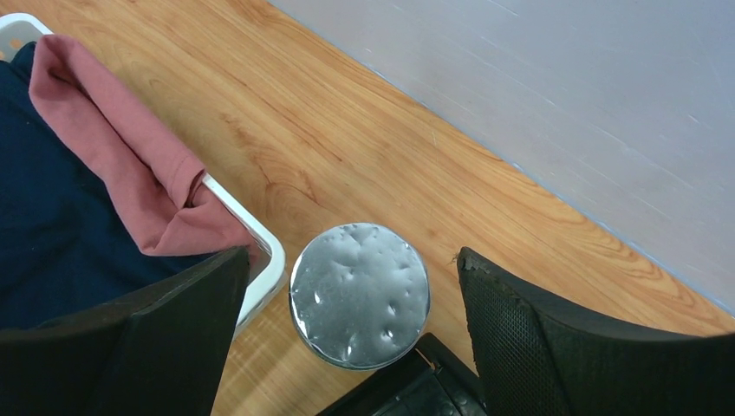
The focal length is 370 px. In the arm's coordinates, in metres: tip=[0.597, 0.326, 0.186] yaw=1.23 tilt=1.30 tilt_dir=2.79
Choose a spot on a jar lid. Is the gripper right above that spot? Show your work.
Jar lid: pixel (358, 290)
Spot straight below the gripper: (349, 255)
Offset right in the image ≈ 0.004 m
Offset up in the image ≈ -0.014 m
Image right, in the arm's axes = (cos(yaw), sin(yaw)) = (cos(1.23), sin(1.23)) = (0.334, 0.942)
Image up, in the arm's axes = (-sin(yaw), cos(yaw)) = (-0.942, 0.334)
Move = offset right × image right + offset up × image up = 0.004 × (0.334, 0.942) + (-0.014) × (-0.942, 0.334) = (0.015, -0.001) m
Target = tip + move = (0.597, 0.326) + (0.015, -0.001) = (0.612, 0.325) m
Length of the move = √(0.015² + (-0.001)²) = 0.015 m
Lined up (within 0.02 m)? 0.015 < 0.02, so yes
